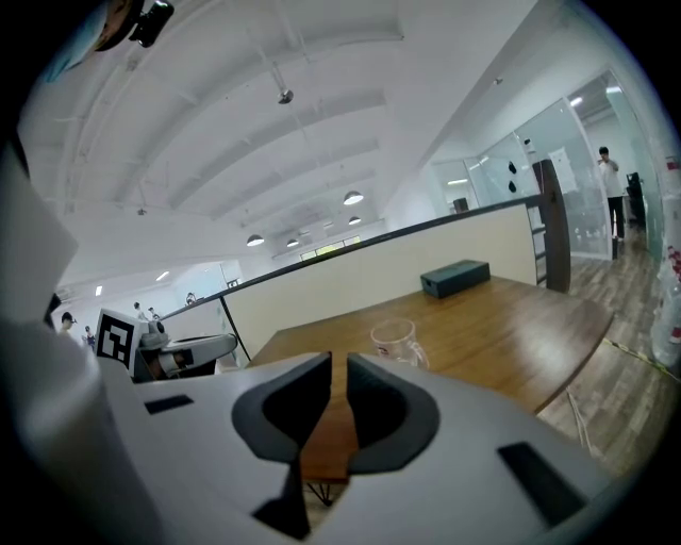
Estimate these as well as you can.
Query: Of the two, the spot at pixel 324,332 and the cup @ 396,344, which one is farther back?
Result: The spot at pixel 324,332
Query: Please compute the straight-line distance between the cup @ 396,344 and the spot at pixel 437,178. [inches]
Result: 157 inches
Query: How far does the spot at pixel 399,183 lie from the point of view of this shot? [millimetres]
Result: 3669 millimetres
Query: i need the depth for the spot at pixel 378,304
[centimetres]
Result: 69 centimetres
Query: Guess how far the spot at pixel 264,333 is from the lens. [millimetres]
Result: 774 millimetres
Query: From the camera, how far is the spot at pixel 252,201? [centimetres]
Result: 418 centimetres
